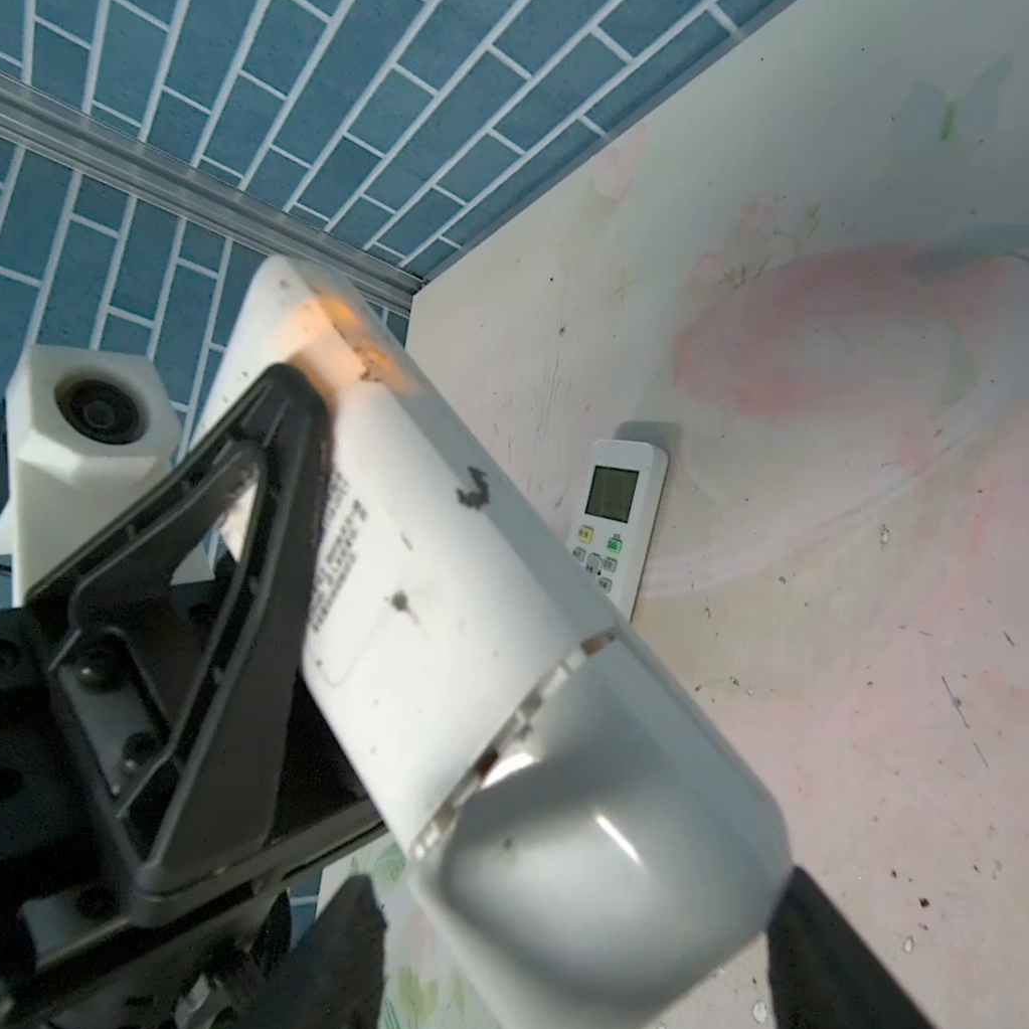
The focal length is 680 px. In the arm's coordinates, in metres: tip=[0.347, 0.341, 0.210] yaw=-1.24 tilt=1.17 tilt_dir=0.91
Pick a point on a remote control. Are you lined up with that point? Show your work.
Remote control: pixel (617, 507)
Spot straight below the gripper: (556, 906)
Offset right in the image ≈ -0.164 m (measured parallel to the ground, though from here the point appears right of the landing spot)
Offset up in the image ≈ 0.161 m
Image right, in the arm's axes = (cos(yaw), sin(yaw)) = (cos(-1.24), sin(-1.24)) = (0.325, -0.946)
Image up, in the arm's axes = (-sin(yaw), cos(yaw)) = (0.946, 0.325)
Move = offset right × image right + offset up × image up = -0.164 × (0.325, -0.946) + 0.161 × (0.946, 0.325) = (0.099, 0.207) m
Target = tip + move = (0.347, 0.341) + (0.099, 0.207) = (0.446, 0.548) m
Distance to move = √(0.099² + 0.207²) = 0.229 m
Lined up (within 0.02 m)? 0.229 ≥ 0.02, so no
